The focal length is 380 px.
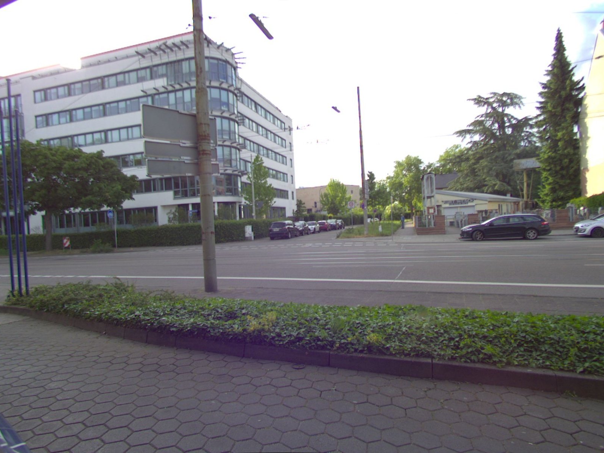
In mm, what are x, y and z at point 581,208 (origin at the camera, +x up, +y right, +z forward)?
(1587, 25145, 35092)

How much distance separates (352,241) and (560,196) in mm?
25471

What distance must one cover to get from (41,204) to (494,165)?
69.4 meters

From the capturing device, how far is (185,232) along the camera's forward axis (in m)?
31.8

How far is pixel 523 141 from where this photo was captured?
73.7 m

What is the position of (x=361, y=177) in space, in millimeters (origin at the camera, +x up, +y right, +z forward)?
(3831, 4787, 30743)

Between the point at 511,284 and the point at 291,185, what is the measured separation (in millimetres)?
64908

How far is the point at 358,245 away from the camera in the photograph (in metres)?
23.6

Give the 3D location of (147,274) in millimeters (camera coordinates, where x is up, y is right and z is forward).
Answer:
(-1821, -5997, 14365)

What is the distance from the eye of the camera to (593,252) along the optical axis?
1386cm

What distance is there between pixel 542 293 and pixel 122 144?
147 ft

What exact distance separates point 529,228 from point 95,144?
147 feet

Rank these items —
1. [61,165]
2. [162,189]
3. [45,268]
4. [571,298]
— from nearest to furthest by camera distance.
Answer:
[571,298]
[45,268]
[61,165]
[162,189]

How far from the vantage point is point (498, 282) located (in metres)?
9.38

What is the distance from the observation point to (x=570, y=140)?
128ft

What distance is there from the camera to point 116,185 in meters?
31.1

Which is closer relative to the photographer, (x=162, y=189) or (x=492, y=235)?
(x=492, y=235)

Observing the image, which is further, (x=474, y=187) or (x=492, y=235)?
(x=474, y=187)

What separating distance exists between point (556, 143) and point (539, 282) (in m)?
38.4

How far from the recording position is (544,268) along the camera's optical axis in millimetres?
11044

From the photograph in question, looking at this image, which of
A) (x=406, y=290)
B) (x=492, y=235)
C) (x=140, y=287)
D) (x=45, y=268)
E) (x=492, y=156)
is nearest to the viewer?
(x=406, y=290)

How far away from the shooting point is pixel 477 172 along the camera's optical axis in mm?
79896

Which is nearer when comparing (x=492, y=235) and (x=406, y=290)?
(x=406, y=290)
